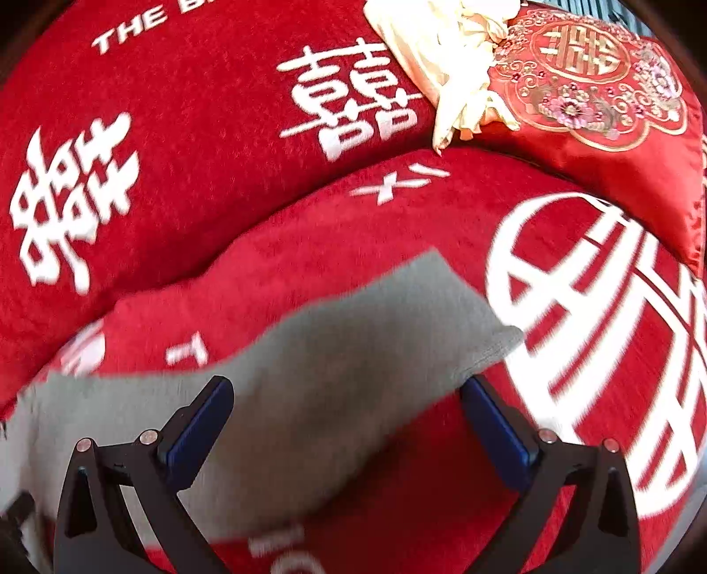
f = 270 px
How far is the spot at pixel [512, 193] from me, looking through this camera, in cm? It's 20.0 centimetres away.
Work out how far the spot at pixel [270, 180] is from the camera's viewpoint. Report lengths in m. Roughly 0.248 metres.
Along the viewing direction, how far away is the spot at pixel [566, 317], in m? About 0.112 metres from the camera.
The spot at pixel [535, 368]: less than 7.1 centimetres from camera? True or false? false
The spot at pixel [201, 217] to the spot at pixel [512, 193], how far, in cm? roughly 29.6 centimetres
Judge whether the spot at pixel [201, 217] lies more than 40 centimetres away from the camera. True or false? false
